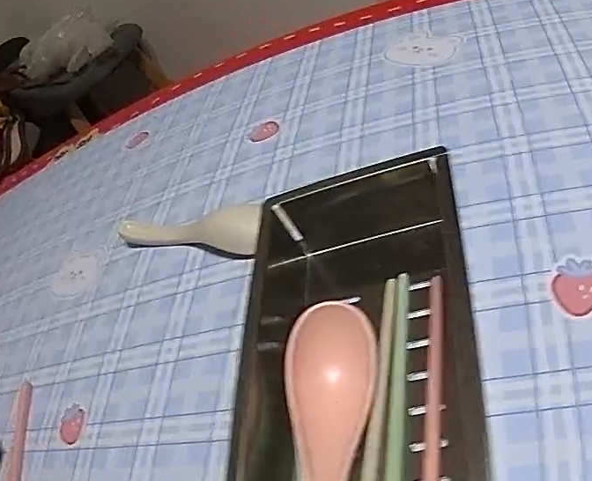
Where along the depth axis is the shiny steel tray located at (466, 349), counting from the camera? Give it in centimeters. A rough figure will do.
17

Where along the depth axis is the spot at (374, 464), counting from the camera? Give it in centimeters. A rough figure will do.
20

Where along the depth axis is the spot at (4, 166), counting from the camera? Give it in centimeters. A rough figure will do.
97

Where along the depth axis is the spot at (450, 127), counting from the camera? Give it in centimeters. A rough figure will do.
32

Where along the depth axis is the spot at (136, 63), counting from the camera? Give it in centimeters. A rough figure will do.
127

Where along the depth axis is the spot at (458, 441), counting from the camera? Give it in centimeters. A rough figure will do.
19

